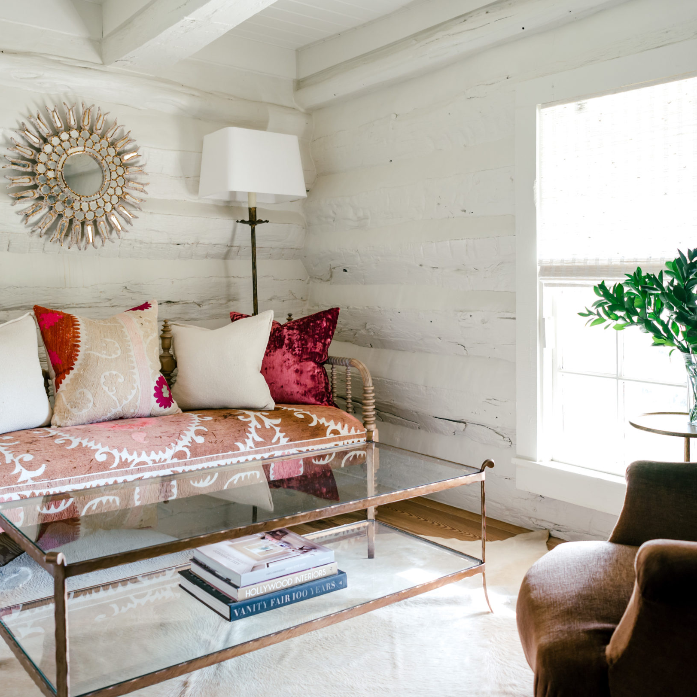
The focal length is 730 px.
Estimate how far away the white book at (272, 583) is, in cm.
193.4
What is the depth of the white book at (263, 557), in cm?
199.1
